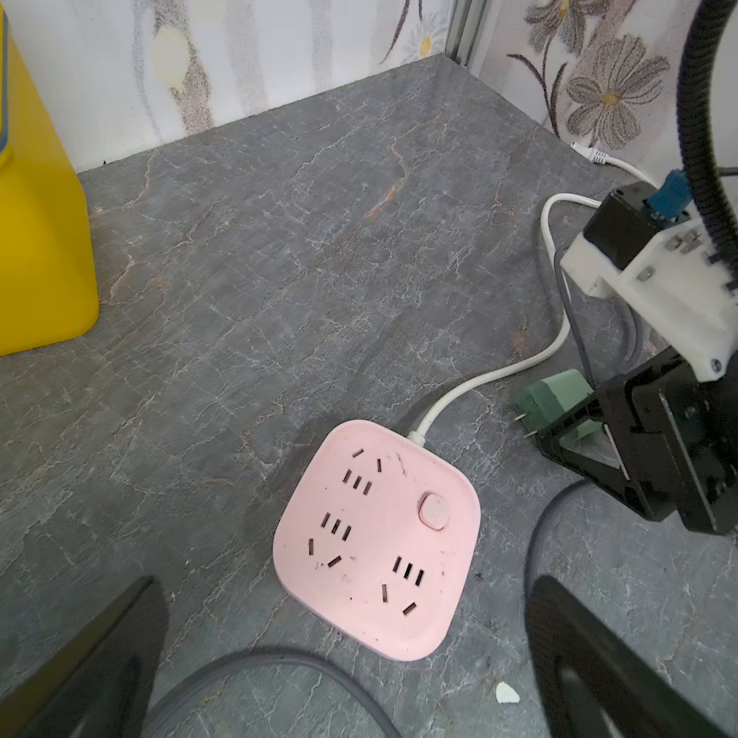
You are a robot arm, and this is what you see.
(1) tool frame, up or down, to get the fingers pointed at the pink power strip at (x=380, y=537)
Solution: down
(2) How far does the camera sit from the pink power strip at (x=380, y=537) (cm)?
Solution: 21.4
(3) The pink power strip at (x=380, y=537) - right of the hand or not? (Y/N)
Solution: Y
